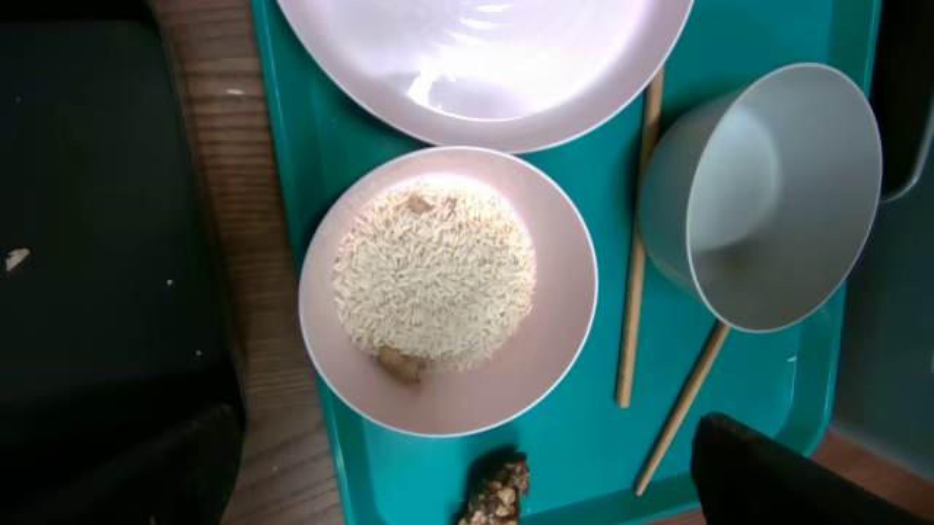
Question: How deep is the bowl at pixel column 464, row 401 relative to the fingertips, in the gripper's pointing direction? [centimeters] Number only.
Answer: 9

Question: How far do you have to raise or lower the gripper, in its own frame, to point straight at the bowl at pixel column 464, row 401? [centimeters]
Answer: down 8

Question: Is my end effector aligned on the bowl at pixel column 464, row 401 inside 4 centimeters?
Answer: No.

